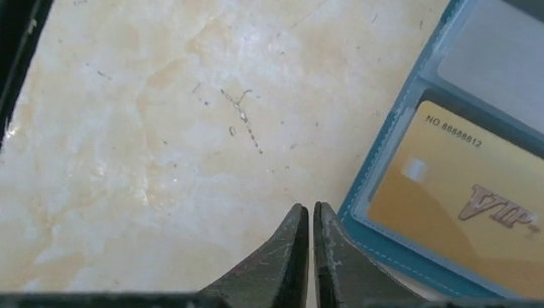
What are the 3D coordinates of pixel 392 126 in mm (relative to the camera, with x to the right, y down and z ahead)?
(51, -12, 178)

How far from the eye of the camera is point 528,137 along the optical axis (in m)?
0.163

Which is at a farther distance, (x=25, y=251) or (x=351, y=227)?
(x=25, y=251)

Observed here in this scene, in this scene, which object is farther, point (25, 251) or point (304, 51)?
point (25, 251)

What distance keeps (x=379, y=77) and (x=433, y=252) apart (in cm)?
7.6

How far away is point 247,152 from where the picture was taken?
191 millimetres

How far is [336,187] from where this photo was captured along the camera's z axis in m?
0.186

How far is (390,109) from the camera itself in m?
0.181

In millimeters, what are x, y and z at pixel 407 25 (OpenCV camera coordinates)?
(57, -54, 178)

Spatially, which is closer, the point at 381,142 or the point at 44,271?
the point at 381,142

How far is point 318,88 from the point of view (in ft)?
0.605

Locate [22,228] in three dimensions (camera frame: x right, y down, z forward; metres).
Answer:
(-0.111, 0.034, 0.208)

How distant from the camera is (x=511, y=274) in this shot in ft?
0.547

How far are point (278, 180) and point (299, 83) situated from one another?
0.043 m

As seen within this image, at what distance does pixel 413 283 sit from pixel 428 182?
4.4 centimetres

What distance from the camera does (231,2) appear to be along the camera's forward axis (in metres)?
0.188

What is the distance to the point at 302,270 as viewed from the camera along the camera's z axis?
0.098 metres

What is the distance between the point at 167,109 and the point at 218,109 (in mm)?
22

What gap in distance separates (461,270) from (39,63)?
0.658 feet

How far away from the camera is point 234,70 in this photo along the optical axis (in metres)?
0.189

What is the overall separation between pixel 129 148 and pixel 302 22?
0.093 metres
